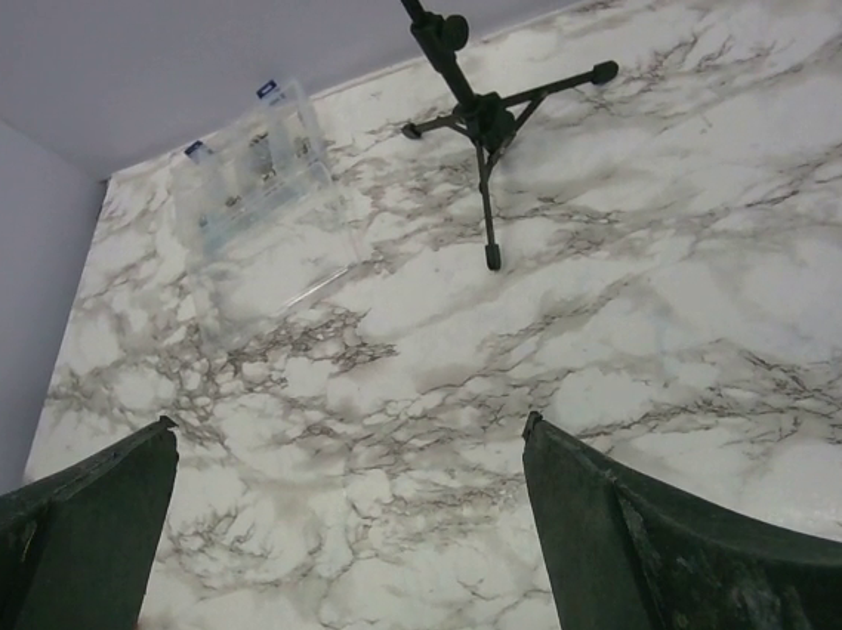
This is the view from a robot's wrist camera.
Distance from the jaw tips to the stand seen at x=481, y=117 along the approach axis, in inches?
14 in
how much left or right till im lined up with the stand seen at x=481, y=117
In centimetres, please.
10 cm right
